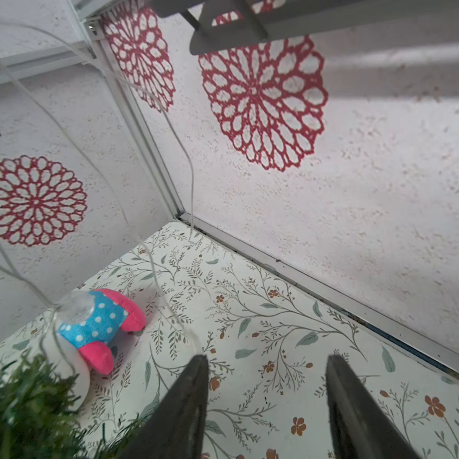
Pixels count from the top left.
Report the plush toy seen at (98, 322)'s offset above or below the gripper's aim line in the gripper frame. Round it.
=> The gripper should go 0.20 metres down.
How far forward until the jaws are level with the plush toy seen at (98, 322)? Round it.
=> Approx. 0.22 metres.
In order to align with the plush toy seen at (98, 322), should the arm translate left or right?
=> I'm going with left.
